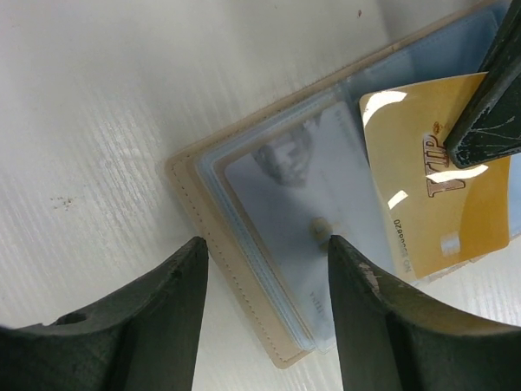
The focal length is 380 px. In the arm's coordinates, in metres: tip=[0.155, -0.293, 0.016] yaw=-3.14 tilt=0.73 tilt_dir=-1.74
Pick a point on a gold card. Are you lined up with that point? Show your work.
Gold card: pixel (446, 202)
Spot straight below the gripper: (267, 245)
Offset right in the image ≈ 0.072 m
Offset up in the image ≈ 0.017 m
Image right, in the arm's axes = (cos(yaw), sin(yaw)) = (cos(-3.14), sin(-3.14)) = (-1.000, -0.002)
Image up, in the arm's axes = (-sin(yaw), cos(yaw)) = (0.002, -1.000)
Move = offset right × image right + offset up × image up = 0.072 × (-1.000, -0.002) + 0.017 × (0.002, -1.000) = (-0.072, -0.017) m
Goal = tip + move = (0.155, -0.293) + (-0.072, -0.017) = (0.083, -0.310) m
Length of the move = √((-0.072)² + (-0.017)²) = 0.074 m
Lined up (within 0.02 m)? 0.074 ≥ 0.02, so no
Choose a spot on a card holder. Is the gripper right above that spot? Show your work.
Card holder: pixel (272, 180)
Spot straight below the gripper: (267, 245)
Offset right in the image ≈ 0.002 m
Offset up in the image ≈ 0.026 m
Image right, in the arm's axes = (cos(yaw), sin(yaw)) = (cos(-3.14), sin(-3.14)) = (-1.000, -0.002)
Image up, in the arm's axes = (-sin(yaw), cos(yaw)) = (0.002, -1.000)
Move = offset right × image right + offset up × image up = 0.002 × (-1.000, -0.002) + 0.026 × (0.002, -1.000) = (-0.002, -0.026) m
Goal = tip + move = (0.155, -0.293) + (-0.002, -0.026) = (0.153, -0.319) m
Length of the move = √((-0.002)² + (-0.026)²) = 0.026 m
Lined up (within 0.02 m)? 0.026 ≥ 0.02, so no
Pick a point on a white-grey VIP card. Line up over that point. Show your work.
White-grey VIP card: pixel (297, 178)
Spot straight below the gripper: (267, 245)
Offset right in the image ≈ 0.012 m
Offset up in the image ≈ 0.027 m
Image right, in the arm's axes = (cos(yaw), sin(yaw)) = (cos(-3.14), sin(-3.14)) = (-1.000, -0.002)
Image up, in the arm's axes = (-sin(yaw), cos(yaw)) = (0.002, -1.000)
Move = offset right × image right + offset up × image up = 0.012 × (-1.000, -0.002) + 0.027 × (0.002, -1.000) = (-0.012, -0.027) m
Goal = tip + move = (0.155, -0.293) + (-0.012, -0.027) = (0.143, -0.320) m
Length of the move = √((-0.012)² + (-0.027)²) = 0.030 m
Already lined up (within 0.02 m)? 0.030 ≥ 0.02, so no
